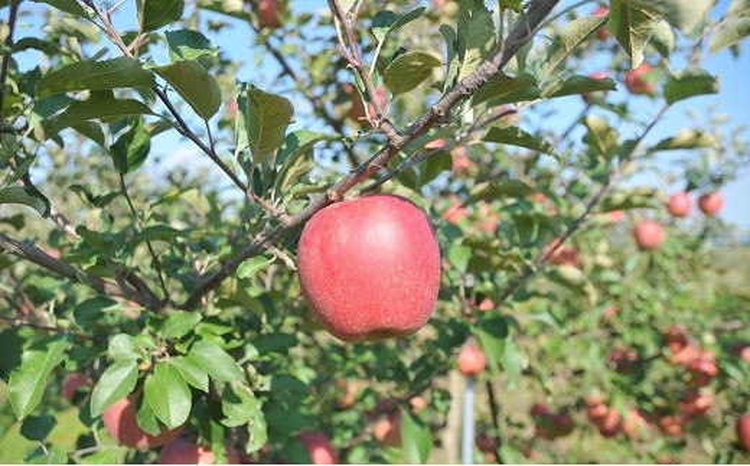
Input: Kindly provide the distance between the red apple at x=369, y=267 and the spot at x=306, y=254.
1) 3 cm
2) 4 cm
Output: 2) 4 cm
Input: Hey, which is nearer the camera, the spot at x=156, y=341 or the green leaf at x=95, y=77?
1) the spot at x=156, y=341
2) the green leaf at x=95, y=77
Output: 2) the green leaf at x=95, y=77
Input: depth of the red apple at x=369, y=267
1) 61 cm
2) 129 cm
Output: 1) 61 cm
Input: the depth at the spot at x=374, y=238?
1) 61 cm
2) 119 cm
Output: 1) 61 cm
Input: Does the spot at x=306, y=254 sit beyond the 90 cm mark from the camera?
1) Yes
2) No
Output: 2) No
